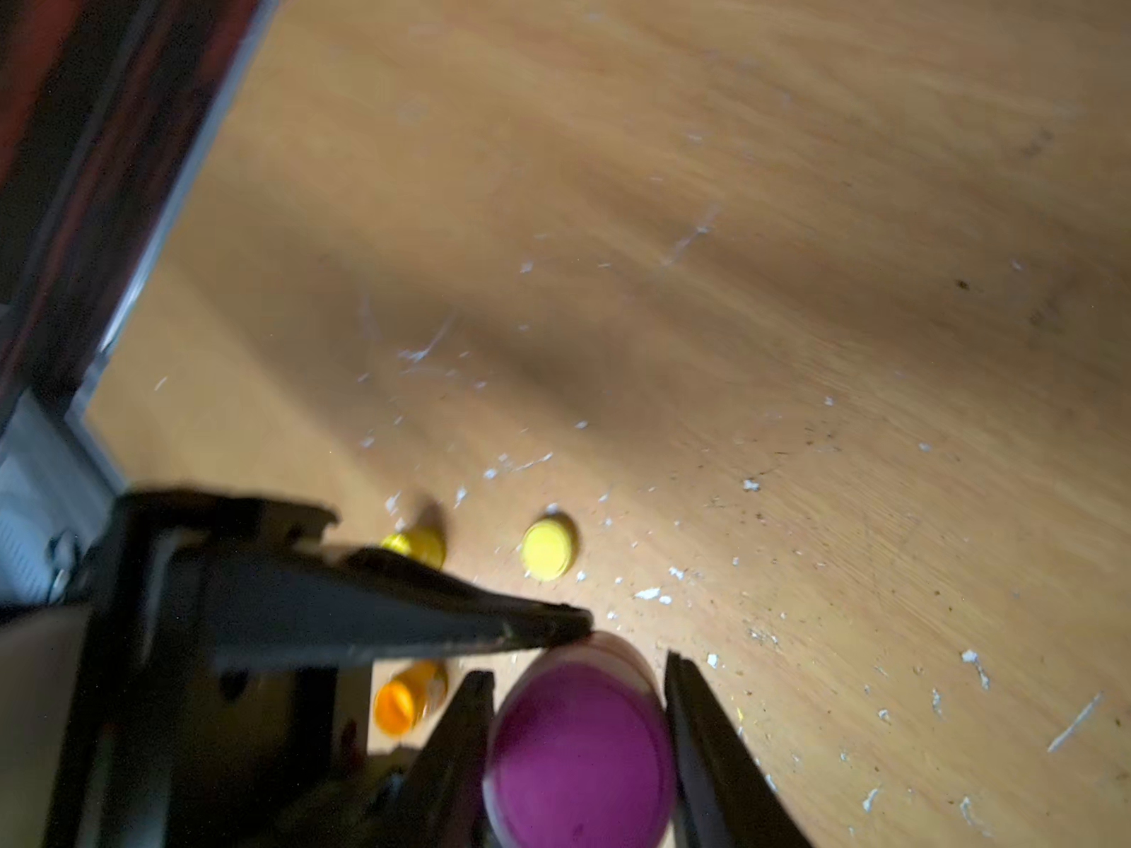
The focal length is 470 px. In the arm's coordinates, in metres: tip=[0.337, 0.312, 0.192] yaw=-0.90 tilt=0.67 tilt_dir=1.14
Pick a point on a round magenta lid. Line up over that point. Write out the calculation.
Round magenta lid: pixel (581, 748)
Where the gripper would land: (566, 690)
Gap right in the picture ≈ 0.008 m
Gap up in the picture ≈ -0.003 m
Picture right, in the arm's axes = (cos(yaw), sin(yaw)) = (cos(-0.90), sin(-0.90)) = (0.622, -0.783)
Picture up, in the arm's axes = (-sin(yaw), cos(yaw)) = (0.783, 0.622)
Move = gap right · picture right + gap up · picture up = 0.008 · (0.622, -0.783) + (-0.003) · (0.783, 0.622) = (0.003, -0.008) m
New position = tip + move = (0.337, 0.312) + (0.003, -0.008) = (0.340, 0.304) m
Length of the move = √(0.003² + (-0.008)²) = 0.009 m
Already lined up (within 0.02 m)? 0.009 < 0.02, so yes
